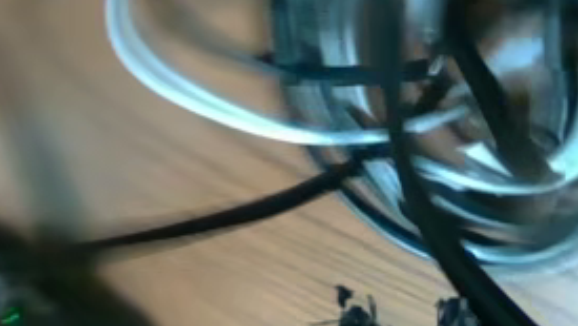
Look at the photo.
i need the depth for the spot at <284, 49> Somewhere near 209 mm.
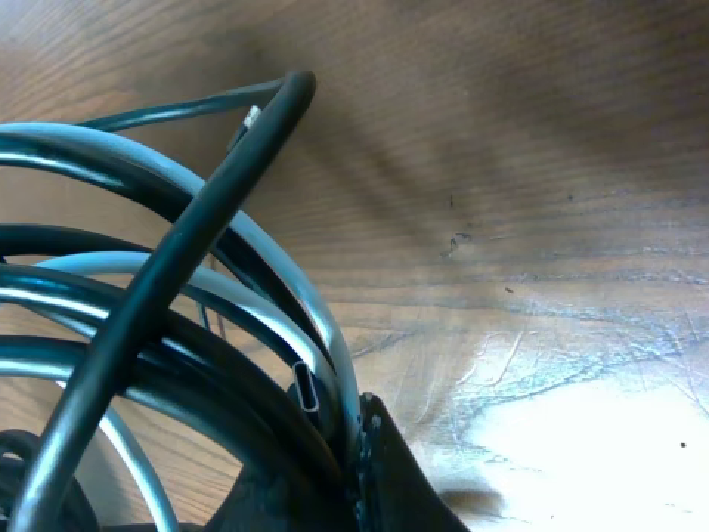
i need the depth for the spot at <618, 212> Somewhere near 178 mm.
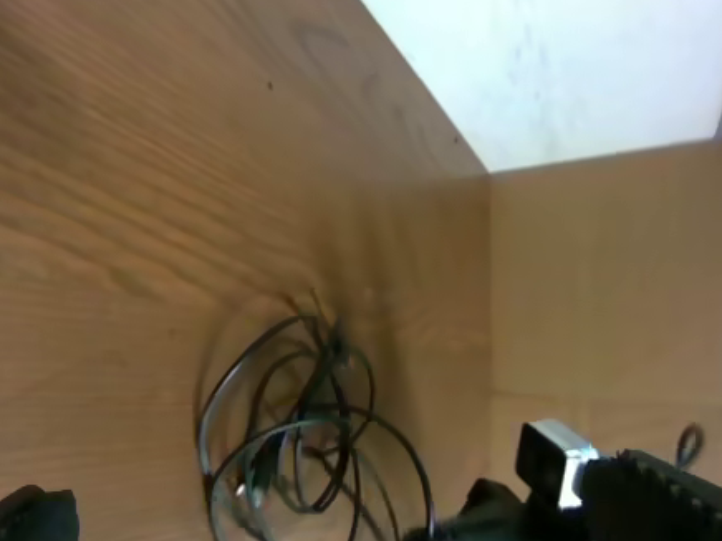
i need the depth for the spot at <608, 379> Somewhere near 814 mm.
